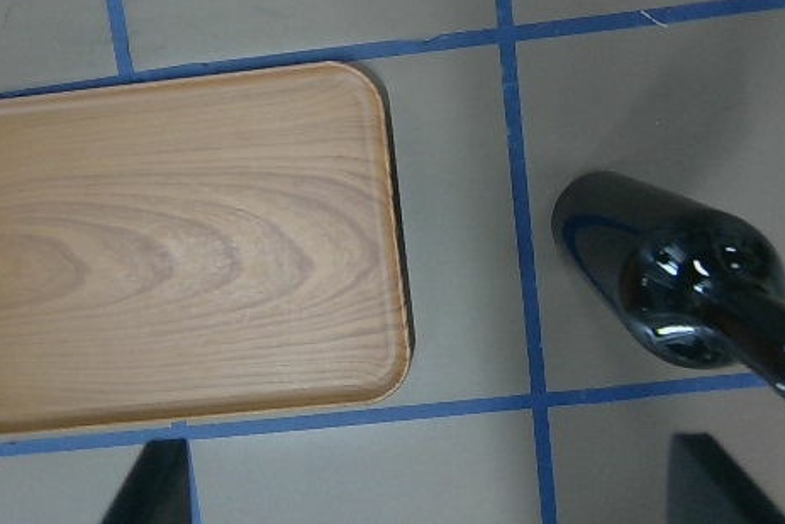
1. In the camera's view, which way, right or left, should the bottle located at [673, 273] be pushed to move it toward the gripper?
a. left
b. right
a.
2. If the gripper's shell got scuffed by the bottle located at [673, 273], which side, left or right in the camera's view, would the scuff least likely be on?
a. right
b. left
b.
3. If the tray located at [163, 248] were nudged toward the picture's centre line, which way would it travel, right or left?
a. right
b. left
a.
